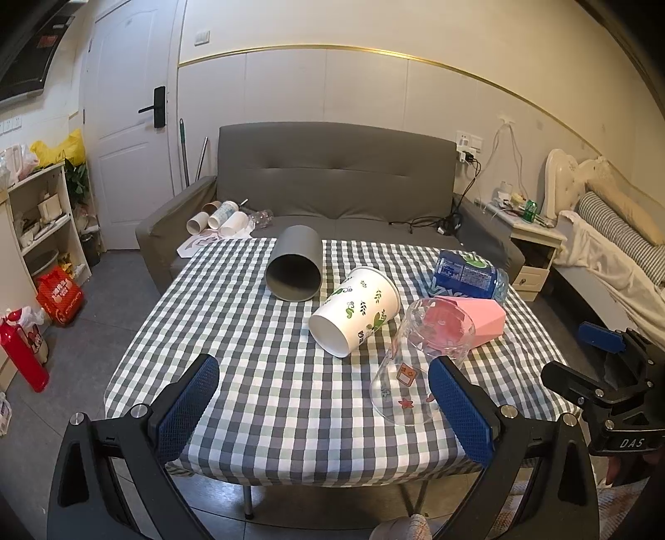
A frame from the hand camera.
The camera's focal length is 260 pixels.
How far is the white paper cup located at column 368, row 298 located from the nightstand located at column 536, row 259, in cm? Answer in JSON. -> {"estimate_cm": 144.6}
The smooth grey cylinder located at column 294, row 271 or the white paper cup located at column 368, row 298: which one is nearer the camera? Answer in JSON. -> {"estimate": "white paper cup"}
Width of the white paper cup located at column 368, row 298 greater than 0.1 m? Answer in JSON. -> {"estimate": false}
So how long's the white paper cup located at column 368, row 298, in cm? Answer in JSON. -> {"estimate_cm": 10.0}
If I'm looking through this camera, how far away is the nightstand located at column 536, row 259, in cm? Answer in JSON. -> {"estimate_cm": 107.3}
